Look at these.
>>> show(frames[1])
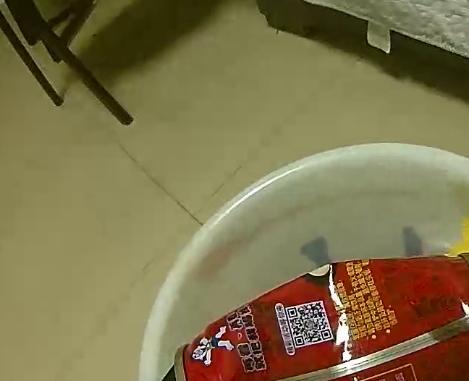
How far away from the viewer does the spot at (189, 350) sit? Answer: Around 10.3 cm.
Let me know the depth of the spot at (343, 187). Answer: Around 21.6 cm.
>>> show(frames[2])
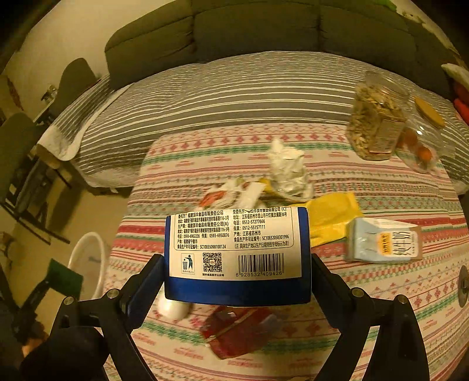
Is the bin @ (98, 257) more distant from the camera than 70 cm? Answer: No.
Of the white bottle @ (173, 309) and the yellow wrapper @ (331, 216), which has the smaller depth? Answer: The white bottle.
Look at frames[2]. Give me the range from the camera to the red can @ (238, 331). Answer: Around 14.8 cm.
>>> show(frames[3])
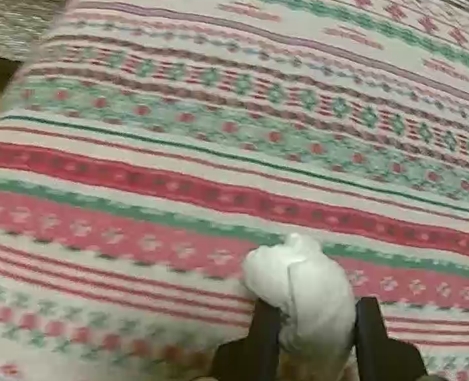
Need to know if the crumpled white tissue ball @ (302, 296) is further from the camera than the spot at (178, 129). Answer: No.
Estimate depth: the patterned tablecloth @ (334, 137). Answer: Around 20.0 cm.
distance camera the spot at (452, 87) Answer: Around 24.1 cm.
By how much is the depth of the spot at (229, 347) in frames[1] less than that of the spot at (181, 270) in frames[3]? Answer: 5.7 cm.
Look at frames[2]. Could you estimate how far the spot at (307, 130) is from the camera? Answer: Around 31.1 cm.
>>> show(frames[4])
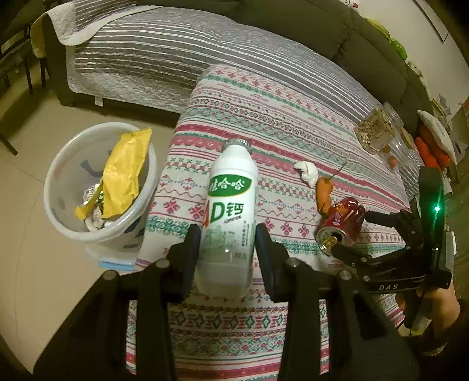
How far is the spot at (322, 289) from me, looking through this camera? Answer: Around 6.2 cm.
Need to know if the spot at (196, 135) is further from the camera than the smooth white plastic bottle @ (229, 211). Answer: Yes.
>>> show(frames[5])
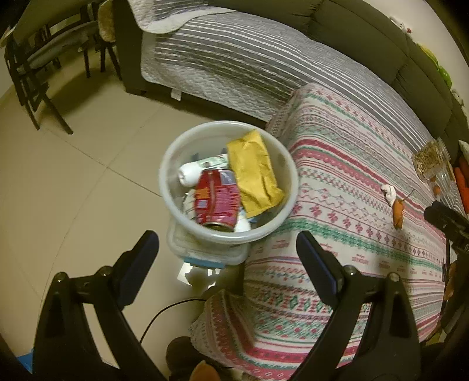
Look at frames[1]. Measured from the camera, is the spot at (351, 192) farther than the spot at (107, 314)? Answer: No.
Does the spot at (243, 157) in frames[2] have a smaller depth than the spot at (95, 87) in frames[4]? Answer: Yes.
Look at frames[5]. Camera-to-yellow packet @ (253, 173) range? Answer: Around 27.3 cm.
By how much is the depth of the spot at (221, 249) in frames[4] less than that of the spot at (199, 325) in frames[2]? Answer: 8.4 cm.
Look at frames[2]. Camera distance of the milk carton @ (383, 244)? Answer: Around 15.5 cm.
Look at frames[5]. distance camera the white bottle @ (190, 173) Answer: Around 26.6 cm.
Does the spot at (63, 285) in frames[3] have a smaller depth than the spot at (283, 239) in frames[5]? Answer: Yes.
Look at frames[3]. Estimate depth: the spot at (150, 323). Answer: Around 14.3 cm.
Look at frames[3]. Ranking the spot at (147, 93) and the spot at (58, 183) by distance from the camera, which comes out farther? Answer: The spot at (147, 93).
